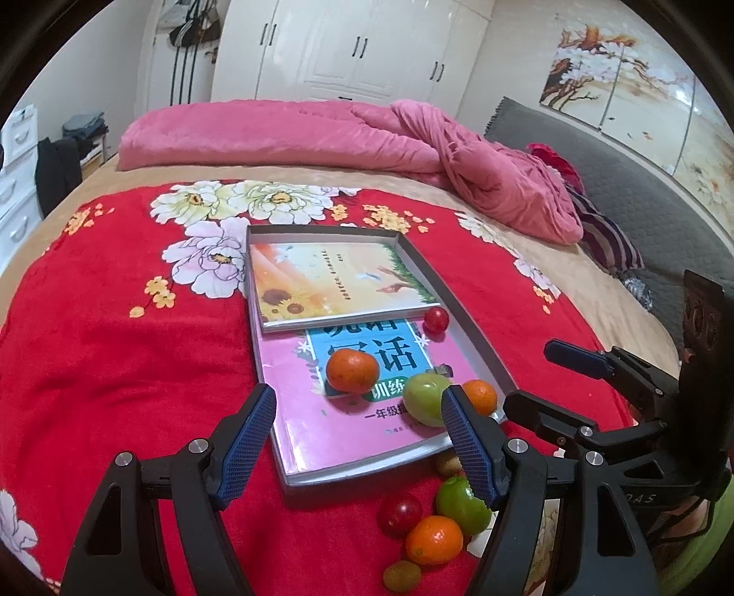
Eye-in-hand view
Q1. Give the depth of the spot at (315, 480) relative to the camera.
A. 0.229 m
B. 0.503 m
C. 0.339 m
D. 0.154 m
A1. D. 0.154 m

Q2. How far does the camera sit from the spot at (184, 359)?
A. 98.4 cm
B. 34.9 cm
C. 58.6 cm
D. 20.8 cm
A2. D. 20.8 cm

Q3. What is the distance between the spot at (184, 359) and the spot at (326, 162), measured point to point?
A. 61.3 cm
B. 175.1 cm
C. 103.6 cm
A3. A. 61.3 cm

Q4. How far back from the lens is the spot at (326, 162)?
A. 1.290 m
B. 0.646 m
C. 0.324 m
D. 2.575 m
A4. B. 0.646 m

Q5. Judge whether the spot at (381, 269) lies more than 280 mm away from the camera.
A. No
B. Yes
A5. B. Yes

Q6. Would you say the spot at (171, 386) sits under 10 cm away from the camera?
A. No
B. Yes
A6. A. No

